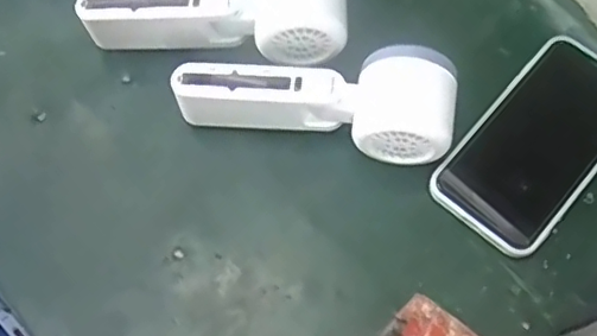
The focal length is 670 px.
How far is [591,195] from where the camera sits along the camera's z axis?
1.371ft

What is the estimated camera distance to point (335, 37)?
16.80 inches

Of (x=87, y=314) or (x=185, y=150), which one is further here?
(x=185, y=150)

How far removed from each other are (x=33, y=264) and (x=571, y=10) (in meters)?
0.39

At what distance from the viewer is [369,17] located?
0.49 metres

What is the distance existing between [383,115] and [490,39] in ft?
0.40

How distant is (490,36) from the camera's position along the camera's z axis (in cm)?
46.7

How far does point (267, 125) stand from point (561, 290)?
20.1cm

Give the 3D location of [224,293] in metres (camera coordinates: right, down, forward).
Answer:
(-0.043, 0.073, 0.390)

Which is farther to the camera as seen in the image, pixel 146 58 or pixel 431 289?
pixel 146 58

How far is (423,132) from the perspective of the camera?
0.39m

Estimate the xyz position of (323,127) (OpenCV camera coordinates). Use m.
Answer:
(0.015, -0.025, 0.422)

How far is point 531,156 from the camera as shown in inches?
16.52

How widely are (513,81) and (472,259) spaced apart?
0.400ft

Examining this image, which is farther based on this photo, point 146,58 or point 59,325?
point 146,58

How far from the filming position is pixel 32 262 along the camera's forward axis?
0.40 metres

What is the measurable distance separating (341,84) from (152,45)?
0.13 meters

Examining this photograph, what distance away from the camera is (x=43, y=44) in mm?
452

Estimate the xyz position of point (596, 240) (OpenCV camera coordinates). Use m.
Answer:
(0.181, 0.044, 0.414)

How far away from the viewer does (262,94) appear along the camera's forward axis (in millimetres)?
402

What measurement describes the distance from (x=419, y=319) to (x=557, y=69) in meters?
0.20
